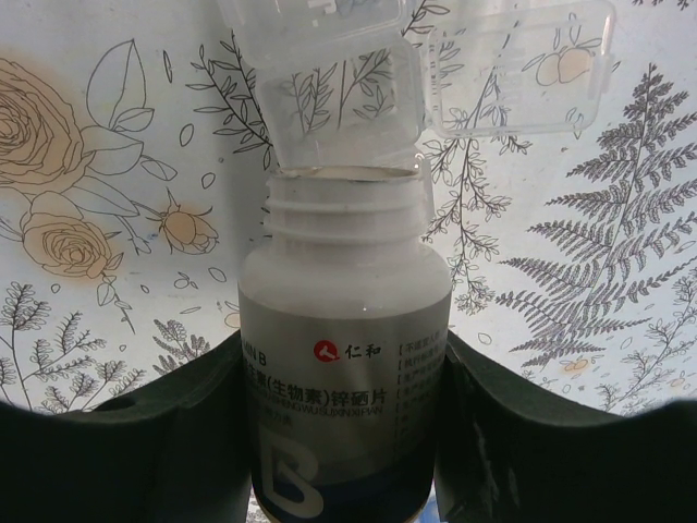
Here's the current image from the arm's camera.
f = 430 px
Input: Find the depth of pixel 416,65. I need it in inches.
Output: 4.8
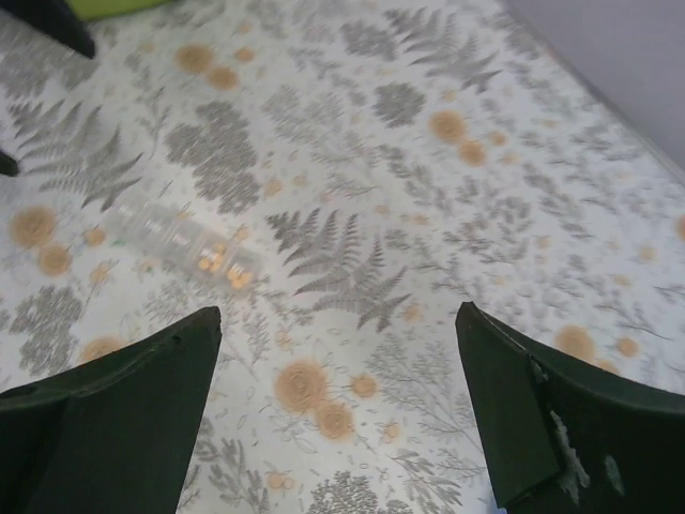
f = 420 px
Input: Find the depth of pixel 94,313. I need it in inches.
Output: 14.6
